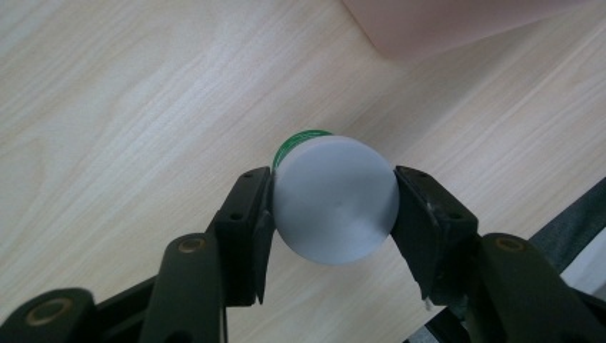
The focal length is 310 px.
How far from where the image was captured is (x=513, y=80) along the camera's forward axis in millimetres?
196

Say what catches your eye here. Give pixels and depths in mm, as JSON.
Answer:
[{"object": "white cap", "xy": [336, 199], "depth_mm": 93}]

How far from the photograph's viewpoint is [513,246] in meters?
0.068

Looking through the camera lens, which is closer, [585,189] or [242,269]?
[242,269]

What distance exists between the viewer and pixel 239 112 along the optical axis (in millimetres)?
180

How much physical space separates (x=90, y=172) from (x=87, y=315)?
0.149 metres

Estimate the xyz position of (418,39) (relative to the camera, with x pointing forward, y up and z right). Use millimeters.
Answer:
(138, 59, 51)

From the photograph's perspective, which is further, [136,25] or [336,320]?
[336,320]

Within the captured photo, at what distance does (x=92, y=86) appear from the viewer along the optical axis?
167 mm

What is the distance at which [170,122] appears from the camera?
0.176 meters

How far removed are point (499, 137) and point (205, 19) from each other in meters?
0.195

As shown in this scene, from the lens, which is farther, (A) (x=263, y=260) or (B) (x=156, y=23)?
(B) (x=156, y=23)

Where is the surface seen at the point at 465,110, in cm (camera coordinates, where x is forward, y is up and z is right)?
(19.6, 3.9, 10.3)

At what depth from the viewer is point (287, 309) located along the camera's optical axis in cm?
20.8

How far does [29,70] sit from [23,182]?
0.201ft

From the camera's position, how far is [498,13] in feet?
0.324

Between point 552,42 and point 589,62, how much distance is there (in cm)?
3.1

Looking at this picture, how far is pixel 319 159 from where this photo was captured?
92mm
